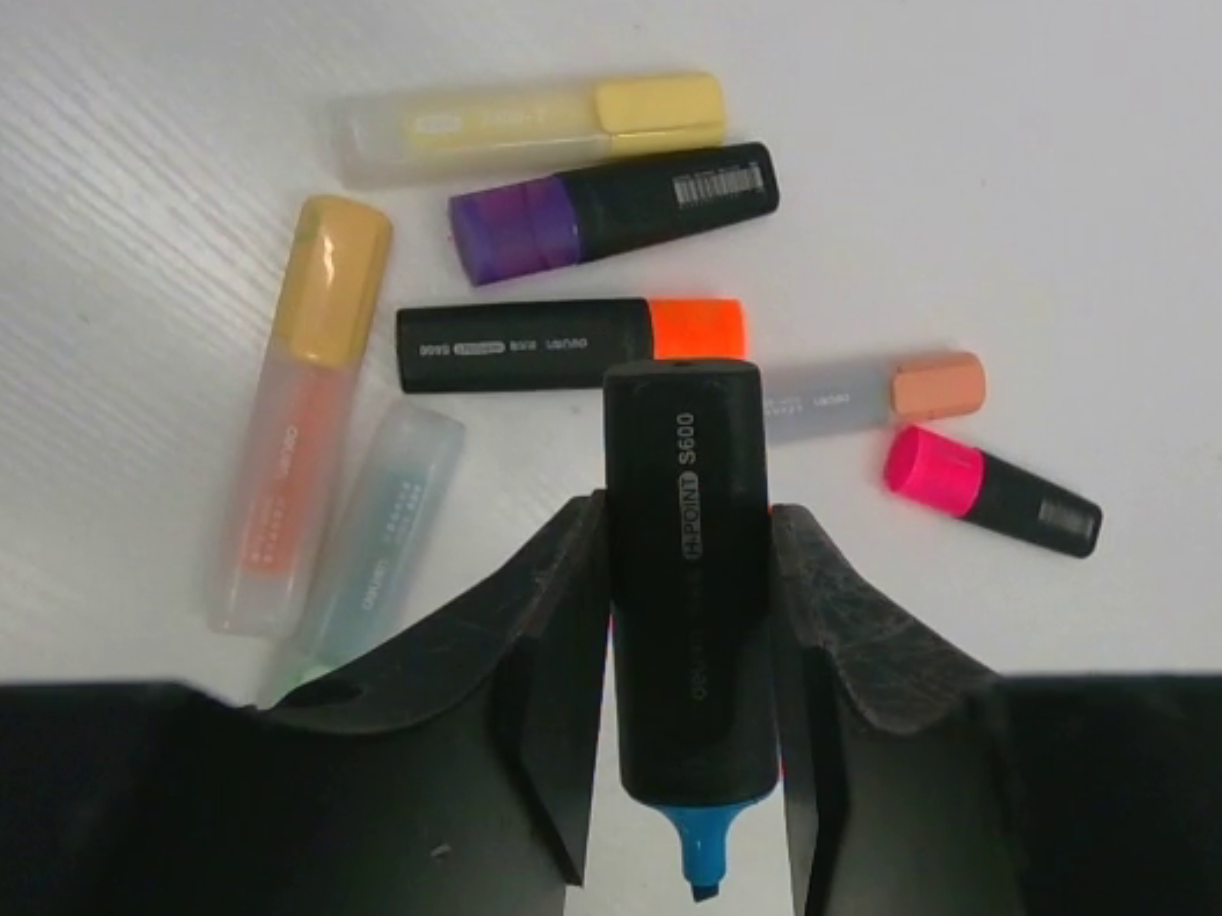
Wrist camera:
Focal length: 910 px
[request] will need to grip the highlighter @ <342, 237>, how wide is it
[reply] 2.3 cm
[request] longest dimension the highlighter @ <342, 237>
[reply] 11.7 cm
